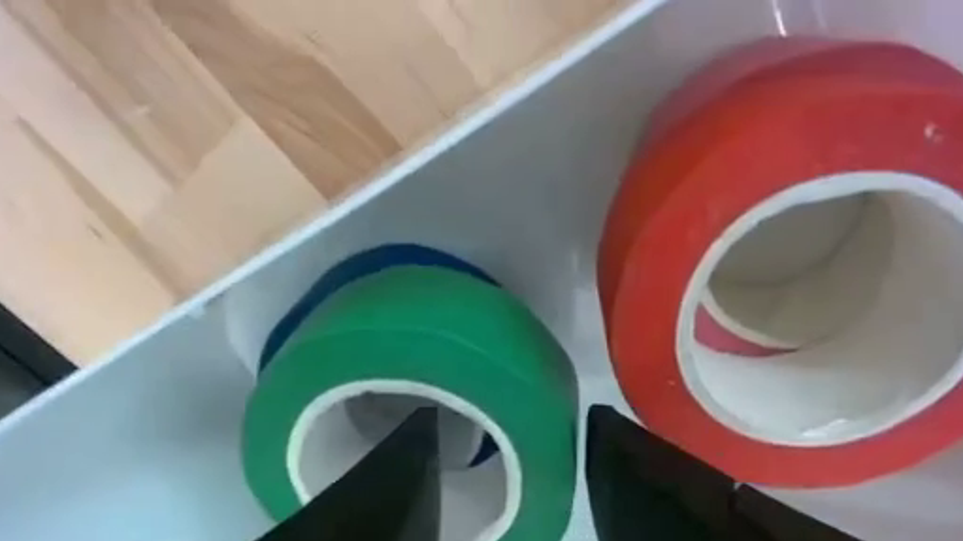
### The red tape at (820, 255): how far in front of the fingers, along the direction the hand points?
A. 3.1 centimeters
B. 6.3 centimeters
A

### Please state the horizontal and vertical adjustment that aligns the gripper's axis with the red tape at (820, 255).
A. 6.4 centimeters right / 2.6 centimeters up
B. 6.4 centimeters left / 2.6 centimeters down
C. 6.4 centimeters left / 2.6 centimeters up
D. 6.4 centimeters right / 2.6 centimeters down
A

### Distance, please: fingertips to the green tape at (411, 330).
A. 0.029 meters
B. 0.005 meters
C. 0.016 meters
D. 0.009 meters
A

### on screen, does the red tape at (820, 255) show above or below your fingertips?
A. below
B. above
B

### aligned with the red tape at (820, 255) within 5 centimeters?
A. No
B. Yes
A

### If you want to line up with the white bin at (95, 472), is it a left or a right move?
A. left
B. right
A

